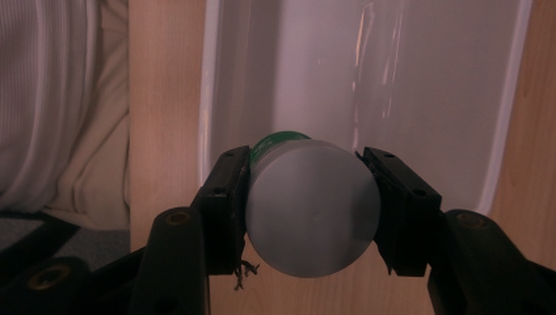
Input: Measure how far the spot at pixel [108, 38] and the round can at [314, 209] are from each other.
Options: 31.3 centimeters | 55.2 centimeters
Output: 31.3 centimeters
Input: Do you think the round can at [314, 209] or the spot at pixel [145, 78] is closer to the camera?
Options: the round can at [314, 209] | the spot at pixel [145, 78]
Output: the round can at [314, 209]
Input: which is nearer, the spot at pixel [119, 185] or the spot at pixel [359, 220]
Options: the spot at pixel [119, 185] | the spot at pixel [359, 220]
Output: the spot at pixel [359, 220]
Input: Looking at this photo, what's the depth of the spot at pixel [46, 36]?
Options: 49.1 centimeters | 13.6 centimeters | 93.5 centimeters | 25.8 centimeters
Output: 25.8 centimeters
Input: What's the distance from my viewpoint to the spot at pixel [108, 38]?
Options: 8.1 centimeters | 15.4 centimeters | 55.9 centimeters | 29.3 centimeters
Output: 29.3 centimeters
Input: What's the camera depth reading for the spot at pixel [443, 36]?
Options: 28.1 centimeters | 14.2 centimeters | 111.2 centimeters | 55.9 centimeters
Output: 28.1 centimeters
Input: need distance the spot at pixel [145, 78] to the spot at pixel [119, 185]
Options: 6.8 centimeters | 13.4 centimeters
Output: 13.4 centimeters
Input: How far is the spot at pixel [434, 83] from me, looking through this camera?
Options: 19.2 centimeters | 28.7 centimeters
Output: 28.7 centimeters
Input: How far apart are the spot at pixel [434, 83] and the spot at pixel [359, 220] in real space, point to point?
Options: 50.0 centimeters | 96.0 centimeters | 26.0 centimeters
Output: 26.0 centimeters
